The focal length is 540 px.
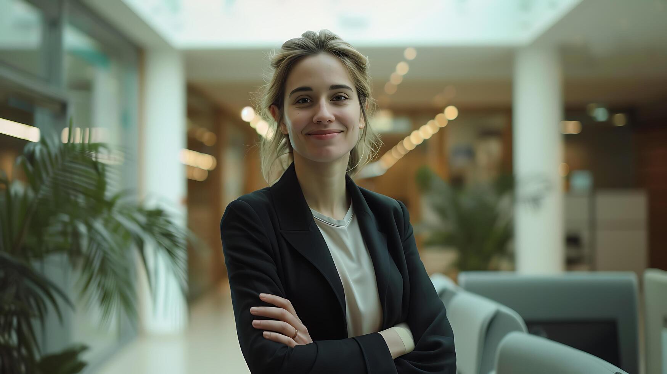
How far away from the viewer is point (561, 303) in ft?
8.91

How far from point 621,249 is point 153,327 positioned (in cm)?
732

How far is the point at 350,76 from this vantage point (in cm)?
132

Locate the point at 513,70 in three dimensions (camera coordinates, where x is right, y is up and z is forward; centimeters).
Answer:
(227, 147, 677)

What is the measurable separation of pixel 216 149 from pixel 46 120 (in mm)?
5858

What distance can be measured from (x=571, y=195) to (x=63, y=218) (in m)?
8.03

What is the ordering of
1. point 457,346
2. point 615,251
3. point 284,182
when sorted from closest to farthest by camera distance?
point 284,182 → point 457,346 → point 615,251

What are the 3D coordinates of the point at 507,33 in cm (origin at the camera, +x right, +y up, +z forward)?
(195, 173, 604)

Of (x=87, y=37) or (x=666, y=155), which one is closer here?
(x=87, y=37)

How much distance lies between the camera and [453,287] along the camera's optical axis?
276cm

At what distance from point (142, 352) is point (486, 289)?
3.90m

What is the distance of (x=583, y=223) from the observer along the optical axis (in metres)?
8.81

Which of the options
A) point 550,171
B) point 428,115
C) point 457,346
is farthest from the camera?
point 428,115

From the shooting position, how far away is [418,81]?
8289 mm

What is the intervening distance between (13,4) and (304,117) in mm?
3307

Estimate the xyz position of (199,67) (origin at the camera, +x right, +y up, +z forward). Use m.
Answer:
(-1.77, 1.58, 7.10)

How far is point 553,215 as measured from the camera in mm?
6152

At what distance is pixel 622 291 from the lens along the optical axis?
271 cm

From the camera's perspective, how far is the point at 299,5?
19.7 feet

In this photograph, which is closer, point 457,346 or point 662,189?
point 457,346

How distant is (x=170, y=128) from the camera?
6230 mm

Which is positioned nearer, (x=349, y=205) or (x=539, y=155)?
(x=349, y=205)

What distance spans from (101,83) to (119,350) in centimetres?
267
